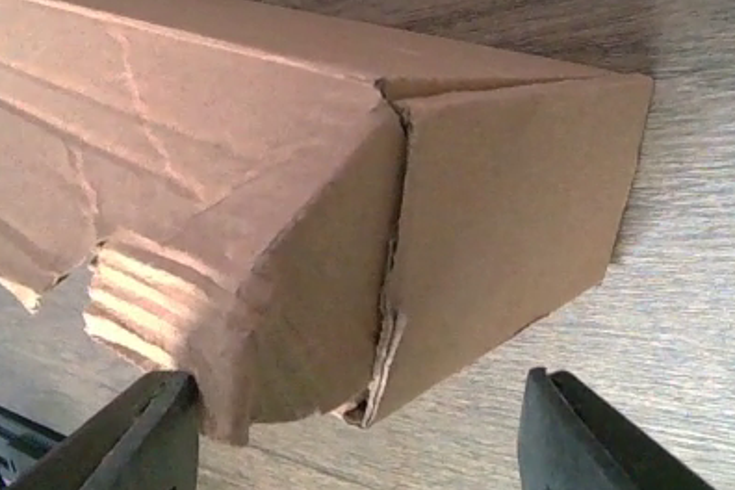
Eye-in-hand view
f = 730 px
Aligning the claw with the paper box at [316, 208] in the end effector's frame takes 0 in to the left and 1 in up.
